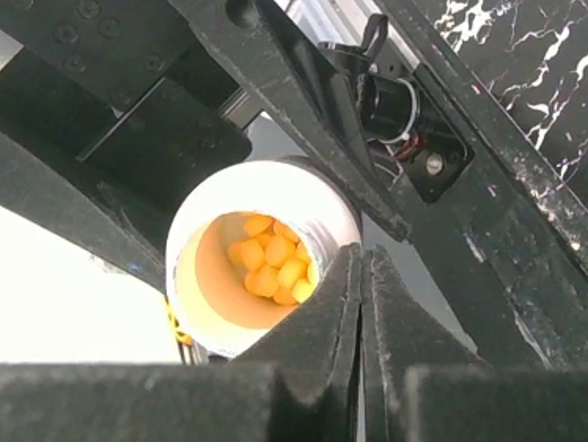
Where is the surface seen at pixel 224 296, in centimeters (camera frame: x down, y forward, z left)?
(2.0, 17.3, 1.9)

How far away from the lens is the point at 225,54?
0.175 m

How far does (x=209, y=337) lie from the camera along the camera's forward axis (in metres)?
0.162

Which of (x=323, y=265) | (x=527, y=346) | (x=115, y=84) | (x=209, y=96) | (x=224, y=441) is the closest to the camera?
(x=224, y=441)

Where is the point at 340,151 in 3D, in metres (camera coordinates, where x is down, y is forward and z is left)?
(-0.020, 0.176, -0.013)

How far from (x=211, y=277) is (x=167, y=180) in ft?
0.222

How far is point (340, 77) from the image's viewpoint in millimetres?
224

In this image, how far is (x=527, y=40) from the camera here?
1.609 feet

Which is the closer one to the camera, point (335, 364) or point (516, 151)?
point (335, 364)

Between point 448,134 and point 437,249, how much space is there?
0.350ft

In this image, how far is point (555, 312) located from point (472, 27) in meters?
0.266

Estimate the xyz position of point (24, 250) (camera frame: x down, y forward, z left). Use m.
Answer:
(0.118, 2.730, 1.117)

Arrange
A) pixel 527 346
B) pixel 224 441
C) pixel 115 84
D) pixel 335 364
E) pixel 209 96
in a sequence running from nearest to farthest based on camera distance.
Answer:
pixel 224 441
pixel 335 364
pixel 115 84
pixel 209 96
pixel 527 346

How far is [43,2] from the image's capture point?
0.175 m

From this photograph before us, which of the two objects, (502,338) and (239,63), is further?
(502,338)

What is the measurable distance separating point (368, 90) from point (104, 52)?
39.5 cm

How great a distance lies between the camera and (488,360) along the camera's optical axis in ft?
1.646

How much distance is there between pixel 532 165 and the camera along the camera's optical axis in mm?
483

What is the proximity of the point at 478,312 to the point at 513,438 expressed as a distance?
1.671 feet

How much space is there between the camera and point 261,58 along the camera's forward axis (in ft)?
0.575

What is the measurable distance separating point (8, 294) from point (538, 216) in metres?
2.468

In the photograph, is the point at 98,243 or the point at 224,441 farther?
the point at 98,243

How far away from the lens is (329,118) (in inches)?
7.89
